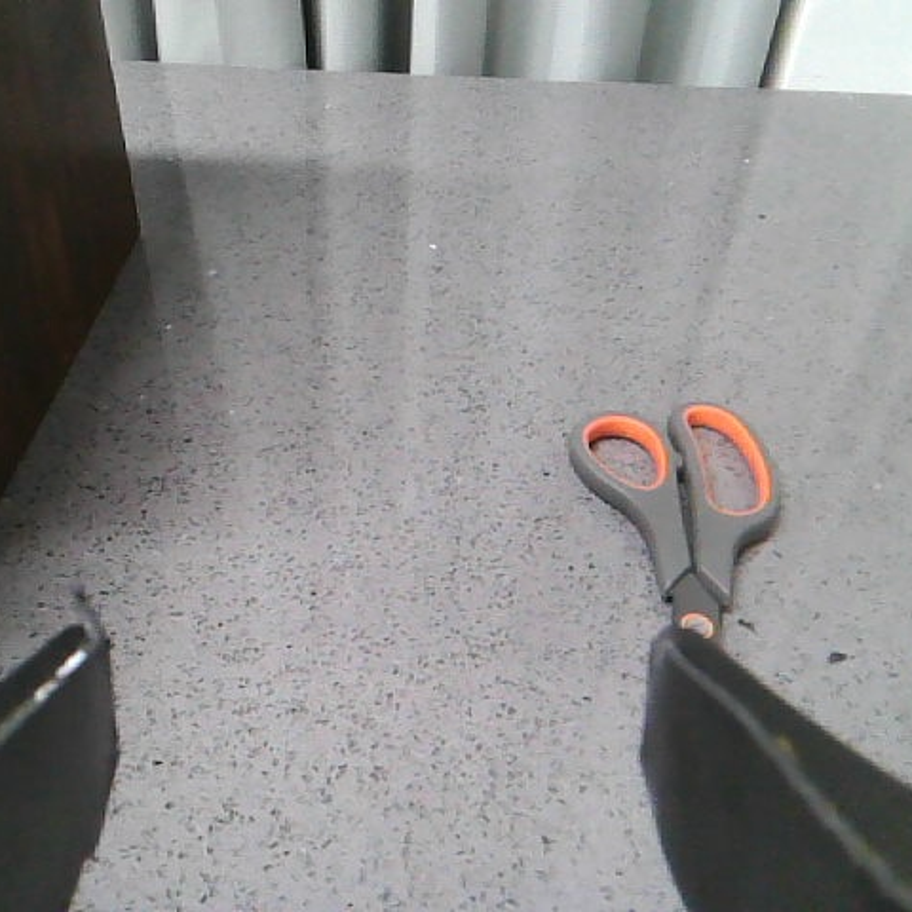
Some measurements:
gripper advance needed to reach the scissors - 202 mm
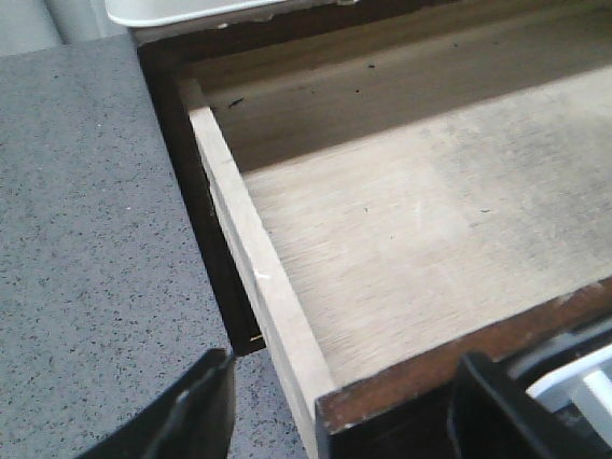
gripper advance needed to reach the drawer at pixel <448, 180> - 171 mm
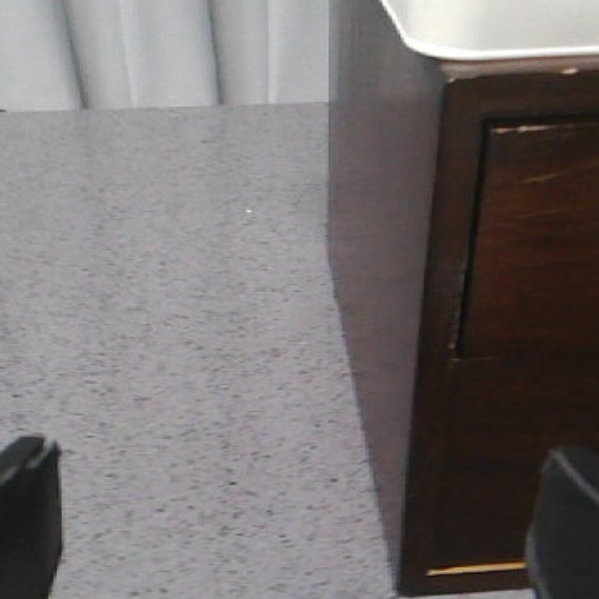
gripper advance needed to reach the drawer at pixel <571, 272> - 129 mm
